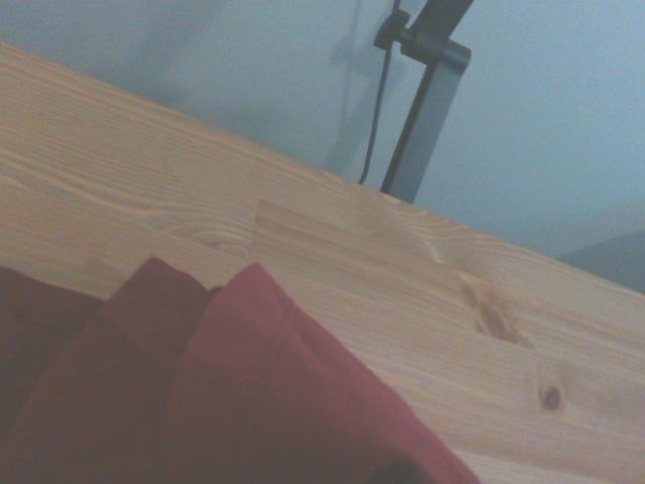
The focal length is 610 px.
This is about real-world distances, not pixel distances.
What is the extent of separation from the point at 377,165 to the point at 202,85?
0.788ft

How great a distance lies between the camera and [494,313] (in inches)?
15.60

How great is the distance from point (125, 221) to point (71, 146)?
4.9 cm

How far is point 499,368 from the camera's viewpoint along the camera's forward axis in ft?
1.235

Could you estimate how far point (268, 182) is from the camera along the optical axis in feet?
1.193

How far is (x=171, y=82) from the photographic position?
679mm

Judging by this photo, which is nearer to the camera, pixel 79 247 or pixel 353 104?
pixel 79 247

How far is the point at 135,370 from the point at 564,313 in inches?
11.72

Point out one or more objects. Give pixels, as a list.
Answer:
- shorts [203, 402]

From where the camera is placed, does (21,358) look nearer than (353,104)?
Yes

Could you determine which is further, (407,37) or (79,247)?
(407,37)

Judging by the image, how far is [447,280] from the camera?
392 mm

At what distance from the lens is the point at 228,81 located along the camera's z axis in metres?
0.677

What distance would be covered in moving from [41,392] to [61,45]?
50.2 centimetres

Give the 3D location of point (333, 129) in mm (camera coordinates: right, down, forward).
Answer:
(13, -135, 734)

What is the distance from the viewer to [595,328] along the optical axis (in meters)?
0.432

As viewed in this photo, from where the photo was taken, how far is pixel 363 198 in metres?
0.393

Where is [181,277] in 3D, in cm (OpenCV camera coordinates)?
(-6.9, 1.8, 30.1)
